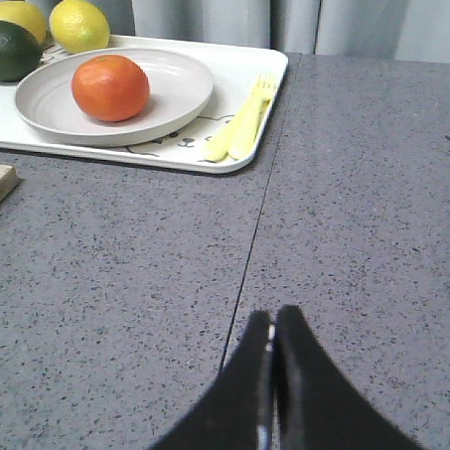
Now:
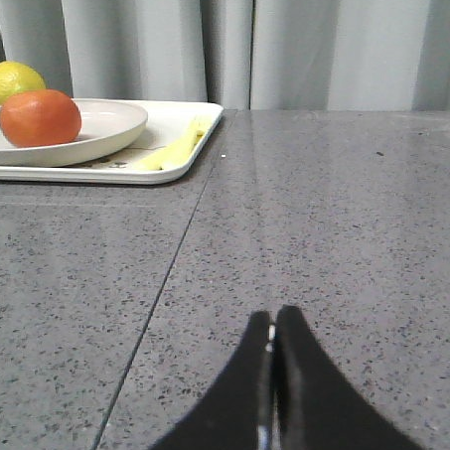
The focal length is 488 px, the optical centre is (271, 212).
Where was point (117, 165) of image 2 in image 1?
[185, 143]
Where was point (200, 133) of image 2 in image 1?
[265, 102]
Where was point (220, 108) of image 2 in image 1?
[284, 61]
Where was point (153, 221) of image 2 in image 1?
[222, 225]
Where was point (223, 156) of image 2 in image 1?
[286, 132]
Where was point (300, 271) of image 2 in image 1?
[358, 308]
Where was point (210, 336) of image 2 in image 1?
hidden
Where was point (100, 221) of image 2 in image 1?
[174, 221]
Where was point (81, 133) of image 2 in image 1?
[148, 91]
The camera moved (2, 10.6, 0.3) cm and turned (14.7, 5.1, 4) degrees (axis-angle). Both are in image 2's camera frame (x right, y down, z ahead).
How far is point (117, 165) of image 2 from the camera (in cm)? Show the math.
In image 1: (185, 143)
Lens distortion: small
Without the rotation = (185, 143) rotated by (-14.7, -5.1, -4) degrees = (139, 277)
Shift in y = 277 - 165 = 112 px
Pixels from centre = 277 - 212 = 65 px
Depth = (focal length * move down - pixels from centre * move ahead) / shift = (488 * 10.6 - 65 * 0.3) / 112 = (5172.8 - 19.5) / 112 = 5153.3 / 112 = 46.0 cm
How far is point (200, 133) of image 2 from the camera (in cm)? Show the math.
In image 1: (265, 102)
Lens distortion: small
Without the rotation = (265, 102) rotated by (-14.7, -5.1, -4) degrees = (219, 231)
Shift in y = 231 - 133 = 98 px
Pixels from centre = 231 - 212 = 19 px
Depth = (focal length * move down - pixels from centre * move ahead) / shift = (488 * 10.6 - 19 * 0.3) / 98 = (5172.8 - 5.7) / 98 = 5167.1 / 98 = 52.7 cm
